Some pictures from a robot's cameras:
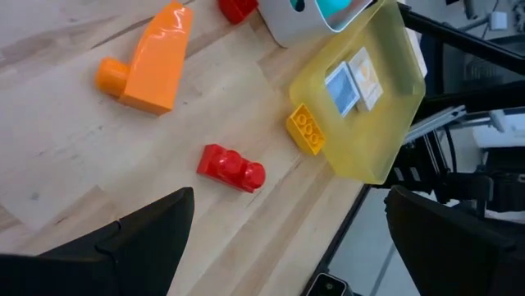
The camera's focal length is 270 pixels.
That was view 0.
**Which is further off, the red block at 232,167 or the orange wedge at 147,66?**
The red block.

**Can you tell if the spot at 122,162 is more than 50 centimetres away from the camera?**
No.

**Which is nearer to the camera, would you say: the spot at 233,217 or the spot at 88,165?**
The spot at 88,165.

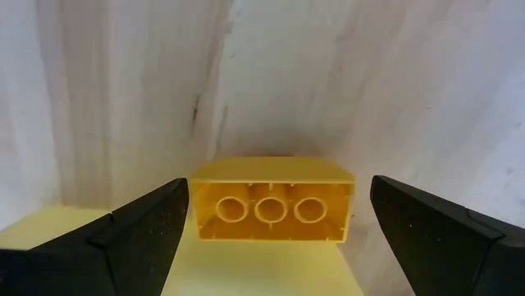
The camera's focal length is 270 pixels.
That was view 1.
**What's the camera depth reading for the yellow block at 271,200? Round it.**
About 11 centimetres.

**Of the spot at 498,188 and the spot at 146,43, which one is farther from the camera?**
The spot at 498,188.

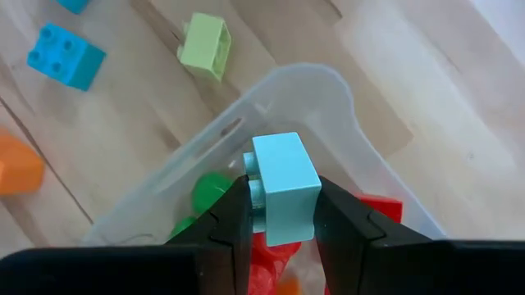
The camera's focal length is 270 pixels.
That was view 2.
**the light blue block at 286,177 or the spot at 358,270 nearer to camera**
The spot at 358,270.

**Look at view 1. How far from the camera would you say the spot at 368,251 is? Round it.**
About 14 centimetres.

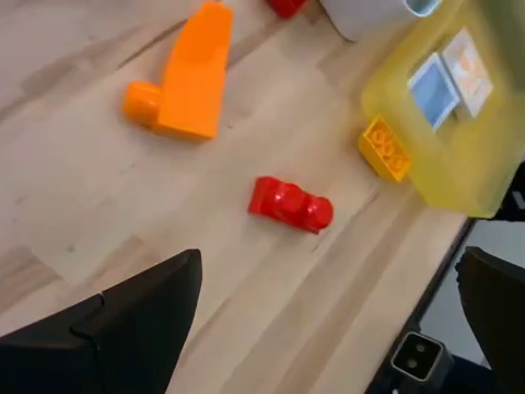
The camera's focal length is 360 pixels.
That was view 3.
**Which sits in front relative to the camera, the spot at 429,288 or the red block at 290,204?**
The red block at 290,204.

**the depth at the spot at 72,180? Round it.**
About 24 centimetres.

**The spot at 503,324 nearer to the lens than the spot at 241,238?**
Yes.

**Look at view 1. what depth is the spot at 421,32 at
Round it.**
About 10 centimetres.

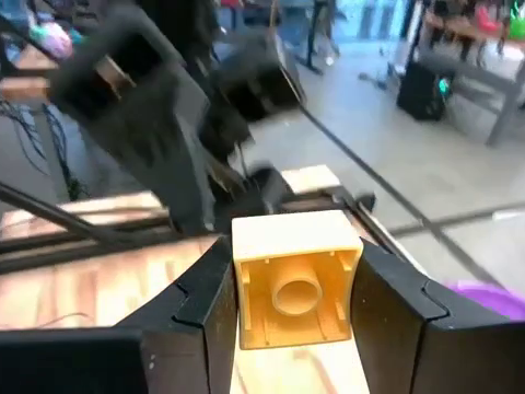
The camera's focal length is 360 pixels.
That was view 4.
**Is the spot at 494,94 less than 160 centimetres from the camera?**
No.

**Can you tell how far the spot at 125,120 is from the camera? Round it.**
About 17 centimetres.

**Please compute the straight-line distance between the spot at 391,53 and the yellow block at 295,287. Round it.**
About 554 centimetres.

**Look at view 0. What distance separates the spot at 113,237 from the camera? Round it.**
About 7 centimetres.

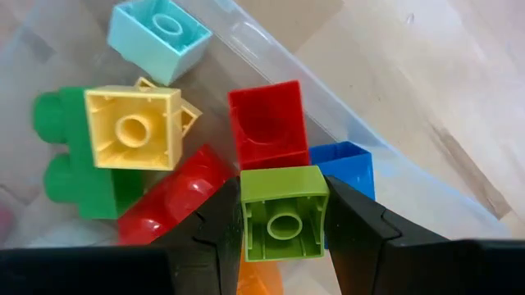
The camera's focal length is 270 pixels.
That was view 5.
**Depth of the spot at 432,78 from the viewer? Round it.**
About 16 centimetres.

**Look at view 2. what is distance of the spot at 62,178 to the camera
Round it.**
About 19 centimetres.

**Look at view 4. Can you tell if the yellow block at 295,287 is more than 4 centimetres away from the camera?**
Yes.

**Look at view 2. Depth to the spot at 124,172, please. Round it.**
About 19 centimetres.

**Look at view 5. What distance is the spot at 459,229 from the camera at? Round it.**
About 18 centimetres.

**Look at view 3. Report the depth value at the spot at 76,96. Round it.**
About 24 centimetres.

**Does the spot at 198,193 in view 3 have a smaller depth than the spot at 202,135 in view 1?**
No.

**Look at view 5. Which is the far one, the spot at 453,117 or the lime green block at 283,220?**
The spot at 453,117.

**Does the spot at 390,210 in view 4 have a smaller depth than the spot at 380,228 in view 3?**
No.

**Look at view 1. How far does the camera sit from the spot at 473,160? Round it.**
About 12 centimetres.

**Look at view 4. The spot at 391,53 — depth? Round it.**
About 493 centimetres.

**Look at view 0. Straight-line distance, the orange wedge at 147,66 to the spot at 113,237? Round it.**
About 18 centimetres.

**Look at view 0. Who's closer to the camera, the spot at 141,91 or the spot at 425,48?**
The spot at 141,91.

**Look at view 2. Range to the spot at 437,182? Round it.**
About 18 centimetres.

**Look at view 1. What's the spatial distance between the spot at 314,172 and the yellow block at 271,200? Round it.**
About 2 centimetres.

